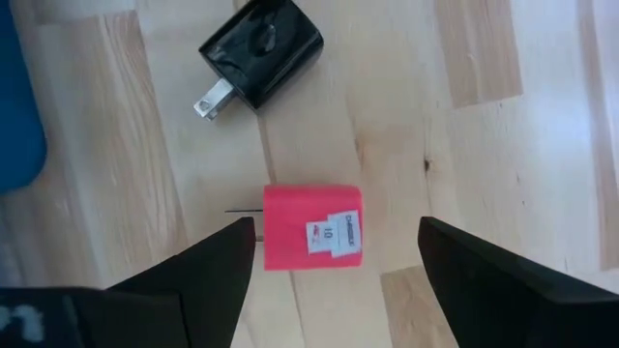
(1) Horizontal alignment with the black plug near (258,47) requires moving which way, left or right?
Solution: Left.
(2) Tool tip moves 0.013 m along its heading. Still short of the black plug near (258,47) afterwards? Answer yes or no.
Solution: Yes.
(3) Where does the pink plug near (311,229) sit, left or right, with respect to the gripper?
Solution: Left.
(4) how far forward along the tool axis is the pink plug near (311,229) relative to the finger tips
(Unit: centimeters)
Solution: 0.9 cm.
